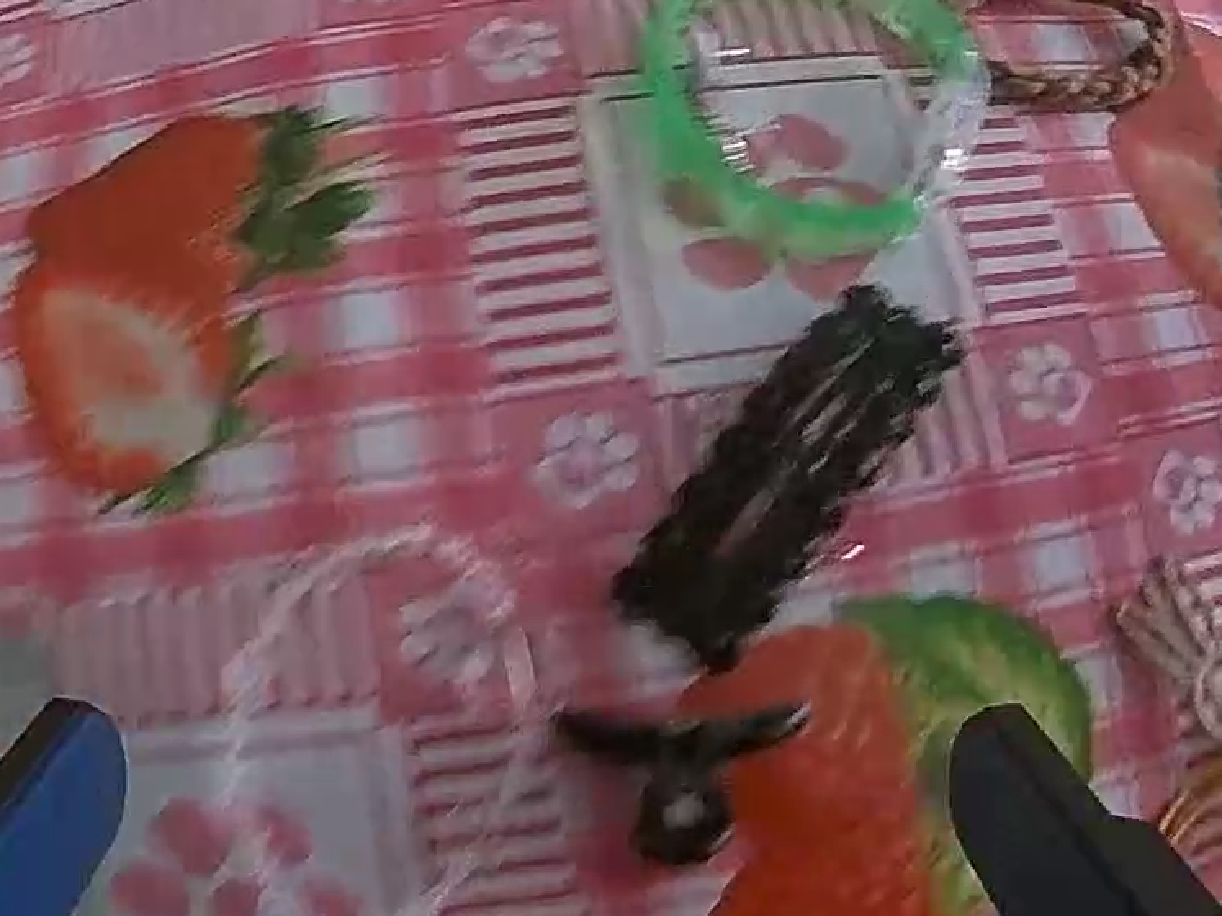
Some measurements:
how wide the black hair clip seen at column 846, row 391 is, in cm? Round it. 3 cm
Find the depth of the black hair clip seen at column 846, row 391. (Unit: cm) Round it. 19 cm
